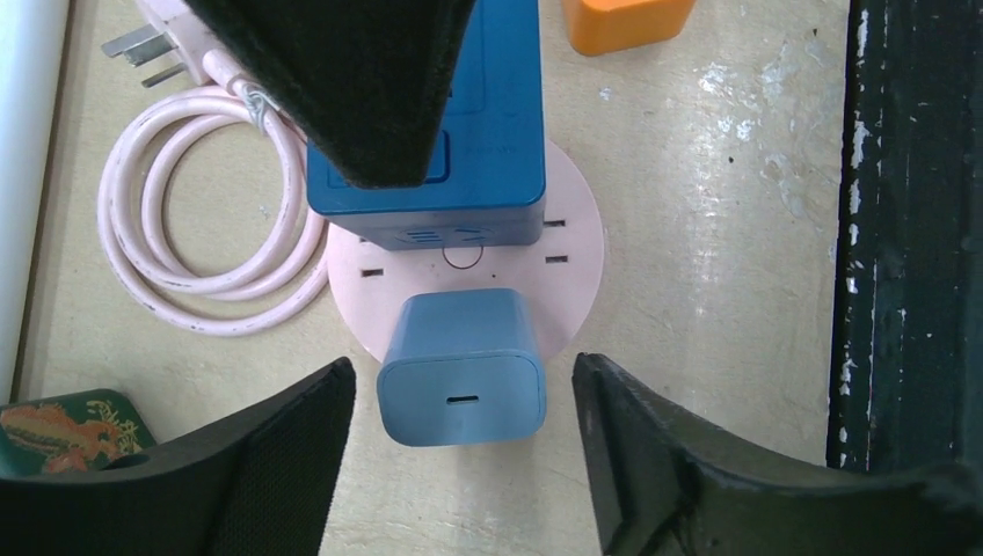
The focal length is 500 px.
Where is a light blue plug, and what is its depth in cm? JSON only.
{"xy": [461, 382], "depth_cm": 12.2}
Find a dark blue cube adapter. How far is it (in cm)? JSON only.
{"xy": [487, 175], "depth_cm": 11.9}
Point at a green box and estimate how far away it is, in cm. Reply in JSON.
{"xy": [70, 428], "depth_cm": 17.8}
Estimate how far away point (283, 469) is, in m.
0.091
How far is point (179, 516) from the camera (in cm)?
6.0
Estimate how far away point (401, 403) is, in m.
0.123
